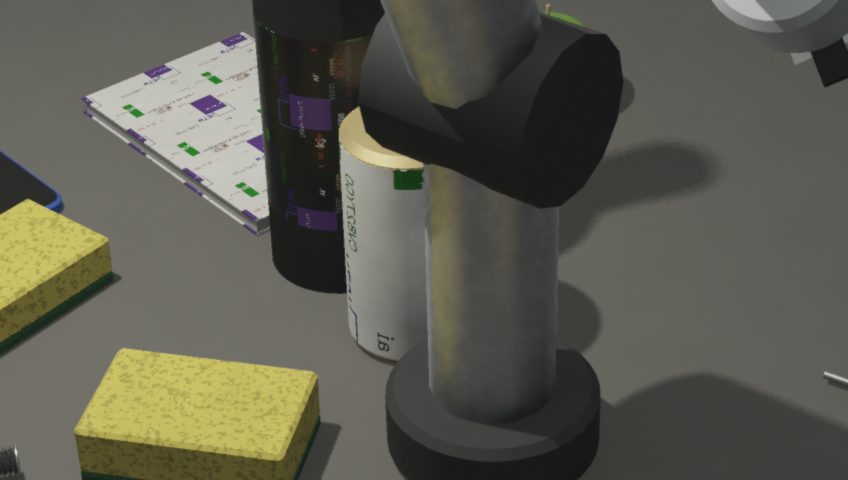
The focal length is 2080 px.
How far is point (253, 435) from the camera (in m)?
0.942
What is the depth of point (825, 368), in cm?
102.4
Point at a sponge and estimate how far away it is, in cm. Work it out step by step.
Location: (197, 420)
Opposite edges: (83, 414), (318, 414)
Apparent size = 318 − 83 = 235 px
Actual size ≈ 10.9 cm
Depth = focal length × actual size / apparent size = 2080 × 10.9 / 235 = 96.5 cm
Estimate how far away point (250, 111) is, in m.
1.217
